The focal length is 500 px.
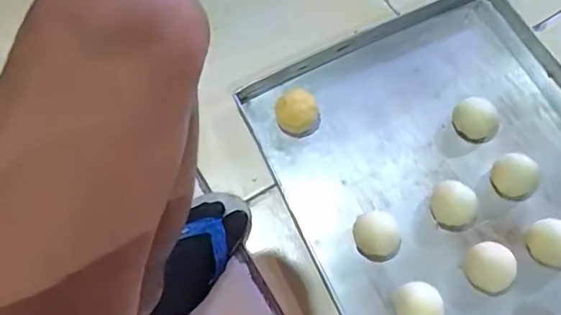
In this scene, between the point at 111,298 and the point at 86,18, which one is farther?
the point at 111,298

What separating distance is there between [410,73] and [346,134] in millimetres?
141

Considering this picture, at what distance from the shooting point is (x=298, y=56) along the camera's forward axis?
0.78 meters

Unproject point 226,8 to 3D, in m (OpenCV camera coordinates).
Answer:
(-0.092, -0.252, 0.850)

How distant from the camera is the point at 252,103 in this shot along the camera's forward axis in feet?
2.50

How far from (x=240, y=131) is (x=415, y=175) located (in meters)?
0.28

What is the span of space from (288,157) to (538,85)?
0.39 m

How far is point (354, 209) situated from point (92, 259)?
444 mm

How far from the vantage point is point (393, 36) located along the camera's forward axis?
2.569 ft

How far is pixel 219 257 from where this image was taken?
63.5 centimetres

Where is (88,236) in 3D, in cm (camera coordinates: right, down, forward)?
(-11.0, 4.6, 28.9)

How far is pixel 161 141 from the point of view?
0.28 meters

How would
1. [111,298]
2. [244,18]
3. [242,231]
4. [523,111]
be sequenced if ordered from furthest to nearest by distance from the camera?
[244,18]
[523,111]
[242,231]
[111,298]

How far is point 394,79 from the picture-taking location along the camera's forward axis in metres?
0.77

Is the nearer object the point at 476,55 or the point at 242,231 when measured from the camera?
the point at 242,231

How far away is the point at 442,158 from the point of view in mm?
712

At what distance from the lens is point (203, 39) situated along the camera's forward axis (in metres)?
0.33

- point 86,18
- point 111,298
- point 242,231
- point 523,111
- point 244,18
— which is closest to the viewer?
point 86,18

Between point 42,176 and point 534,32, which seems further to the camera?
point 534,32

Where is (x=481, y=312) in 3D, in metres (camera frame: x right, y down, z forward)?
(0.250, 0.193, 0.625)

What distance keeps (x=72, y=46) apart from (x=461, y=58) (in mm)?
639

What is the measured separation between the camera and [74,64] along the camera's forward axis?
0.26 meters

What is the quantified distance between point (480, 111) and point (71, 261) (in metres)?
0.58
